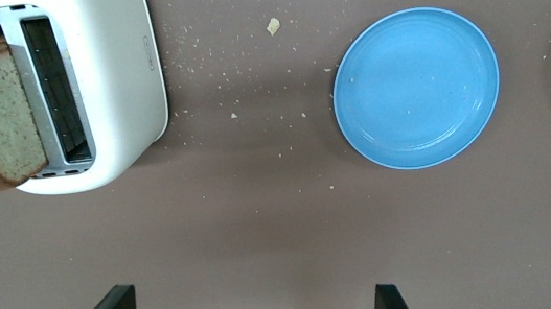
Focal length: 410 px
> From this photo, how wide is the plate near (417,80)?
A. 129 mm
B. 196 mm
B
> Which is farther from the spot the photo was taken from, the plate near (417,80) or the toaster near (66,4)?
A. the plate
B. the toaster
A
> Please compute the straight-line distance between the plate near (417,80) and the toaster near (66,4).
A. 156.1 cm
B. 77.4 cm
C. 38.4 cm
C
